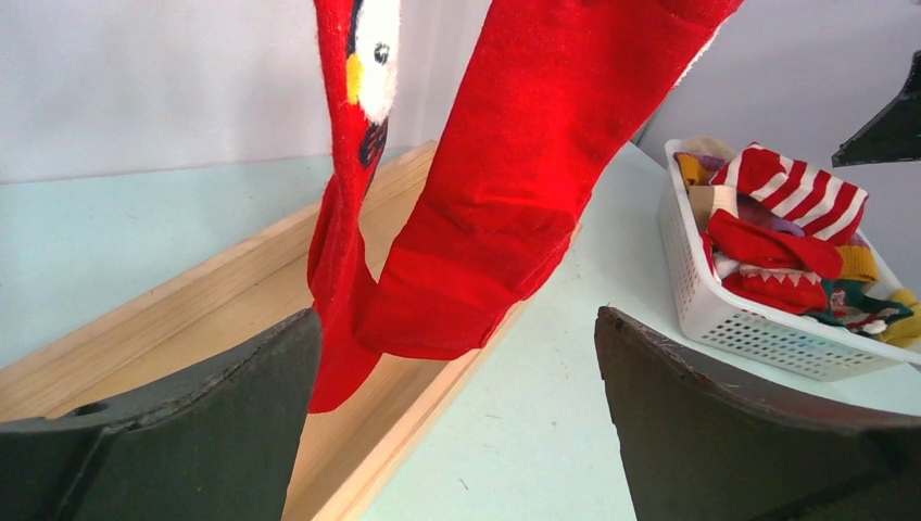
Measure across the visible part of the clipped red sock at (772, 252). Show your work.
Actual size ≈ 3.9 cm
Edges: (768, 267), (779, 233)
Apparent size = √((779 - 768)² + (267 - 233)²) = 36 px
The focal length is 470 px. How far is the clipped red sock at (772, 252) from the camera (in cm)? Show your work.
Distance = focal length × actual size / apparent size = 470 × 3.9 / 36 = 50.9 cm
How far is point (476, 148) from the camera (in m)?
0.16
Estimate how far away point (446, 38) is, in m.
0.61
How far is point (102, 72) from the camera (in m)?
0.45
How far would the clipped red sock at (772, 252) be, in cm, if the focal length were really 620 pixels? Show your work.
Distance = focal length × actual size / apparent size = 620 × 3.9 / 36 = 67.2 cm
